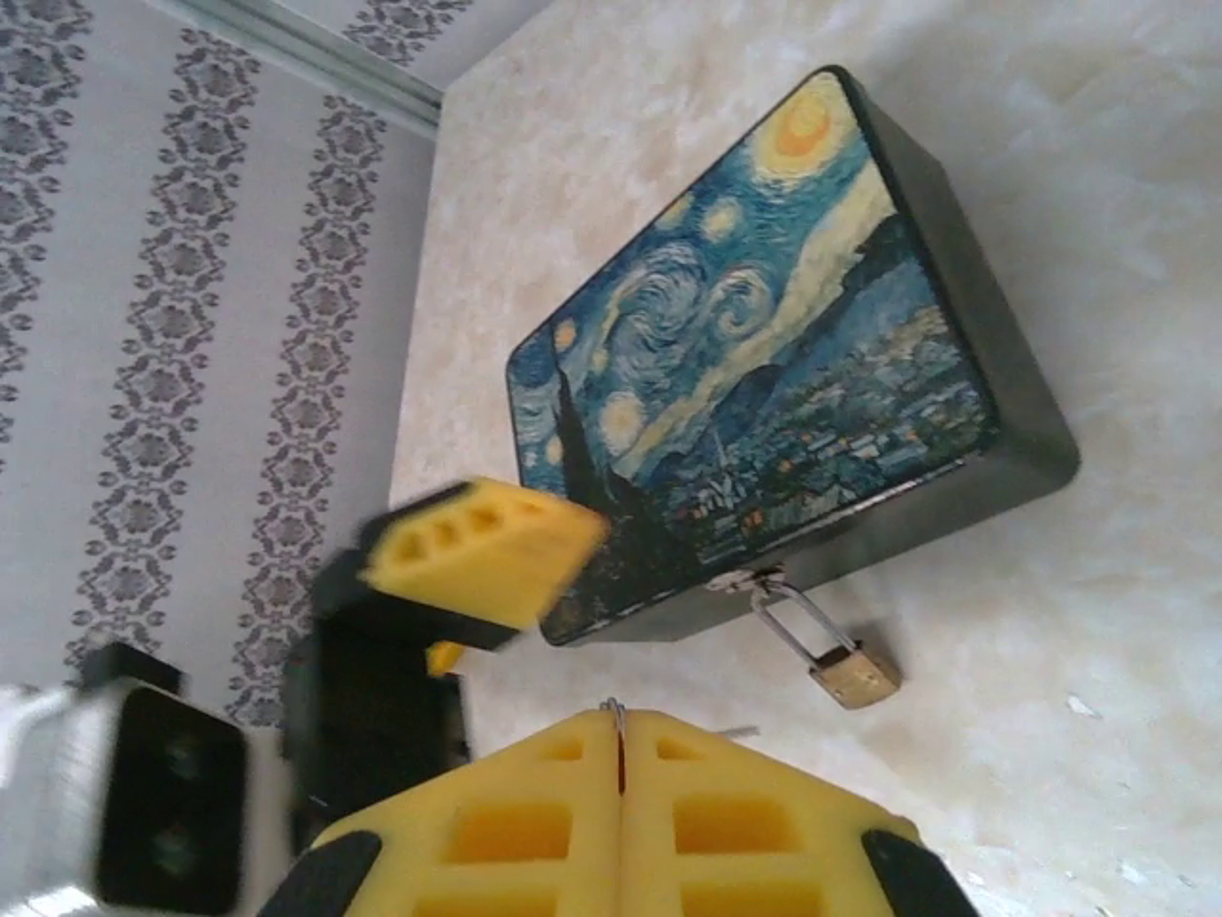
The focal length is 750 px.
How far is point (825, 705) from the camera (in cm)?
35.2
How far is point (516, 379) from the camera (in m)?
0.438
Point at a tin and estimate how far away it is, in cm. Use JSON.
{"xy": [764, 363], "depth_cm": 30.1}
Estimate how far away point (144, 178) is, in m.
0.670
